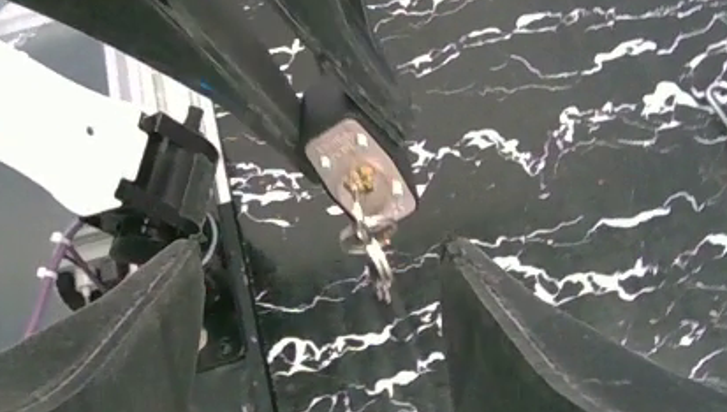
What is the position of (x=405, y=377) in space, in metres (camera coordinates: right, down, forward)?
(0.029, 0.119, 0.543)

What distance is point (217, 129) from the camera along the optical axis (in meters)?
0.641

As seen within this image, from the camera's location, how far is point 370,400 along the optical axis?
538 mm

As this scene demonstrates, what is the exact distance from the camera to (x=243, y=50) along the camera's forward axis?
178mm

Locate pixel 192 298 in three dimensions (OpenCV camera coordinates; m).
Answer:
(-0.030, 0.016, 0.134)

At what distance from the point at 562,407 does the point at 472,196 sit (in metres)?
0.524

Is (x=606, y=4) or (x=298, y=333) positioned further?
(x=606, y=4)

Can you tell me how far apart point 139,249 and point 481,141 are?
27.9 centimetres

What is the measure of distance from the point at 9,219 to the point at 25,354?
58.7 cm

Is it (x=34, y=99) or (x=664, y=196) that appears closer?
(x=34, y=99)

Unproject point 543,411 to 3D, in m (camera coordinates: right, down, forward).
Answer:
(0.018, 0.021, 0.081)

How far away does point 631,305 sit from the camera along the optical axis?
55.0 cm

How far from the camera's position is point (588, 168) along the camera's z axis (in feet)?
1.955

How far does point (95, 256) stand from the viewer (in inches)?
23.45

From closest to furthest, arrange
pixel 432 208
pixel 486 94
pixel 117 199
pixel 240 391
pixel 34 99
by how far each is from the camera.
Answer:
1. pixel 34 99
2. pixel 117 199
3. pixel 240 391
4. pixel 432 208
5. pixel 486 94

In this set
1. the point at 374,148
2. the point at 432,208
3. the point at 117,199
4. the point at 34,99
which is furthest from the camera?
the point at 432,208

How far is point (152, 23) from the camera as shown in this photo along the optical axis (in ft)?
0.508

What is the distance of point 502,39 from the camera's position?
2.141ft

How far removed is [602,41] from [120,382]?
24.40 inches

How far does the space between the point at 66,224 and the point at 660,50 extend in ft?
1.670

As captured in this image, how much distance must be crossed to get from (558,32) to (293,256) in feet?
0.970

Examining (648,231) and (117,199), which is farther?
(648,231)

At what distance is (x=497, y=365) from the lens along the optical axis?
0.102 meters
